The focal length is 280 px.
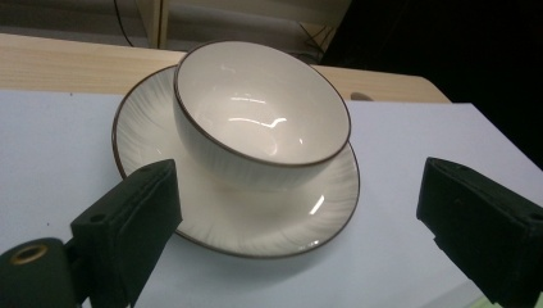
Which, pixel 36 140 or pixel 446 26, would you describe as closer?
pixel 36 140

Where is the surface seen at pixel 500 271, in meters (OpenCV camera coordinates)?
(0.053, 0.027, 0.064)

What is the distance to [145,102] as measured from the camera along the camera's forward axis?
0.663 feet

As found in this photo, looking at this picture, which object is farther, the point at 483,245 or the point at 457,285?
the point at 457,285

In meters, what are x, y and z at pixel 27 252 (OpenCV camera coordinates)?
(-0.050, 0.020, 0.056)

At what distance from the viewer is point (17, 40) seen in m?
0.254

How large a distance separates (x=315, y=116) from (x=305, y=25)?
2.070m

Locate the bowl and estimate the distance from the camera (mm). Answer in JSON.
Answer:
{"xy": [263, 109], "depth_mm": 222}

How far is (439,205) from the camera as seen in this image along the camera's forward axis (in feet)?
0.269

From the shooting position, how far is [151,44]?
1.336 m

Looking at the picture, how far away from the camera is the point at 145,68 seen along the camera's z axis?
29.2 cm

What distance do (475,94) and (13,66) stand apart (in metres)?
1.235

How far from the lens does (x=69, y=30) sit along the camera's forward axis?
3.997 ft

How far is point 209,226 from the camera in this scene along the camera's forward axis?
17.6 cm

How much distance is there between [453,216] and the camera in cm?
7.7

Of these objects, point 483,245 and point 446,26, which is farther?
point 446,26

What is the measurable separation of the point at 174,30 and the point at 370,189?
1542 mm

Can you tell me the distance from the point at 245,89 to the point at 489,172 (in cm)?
36.0
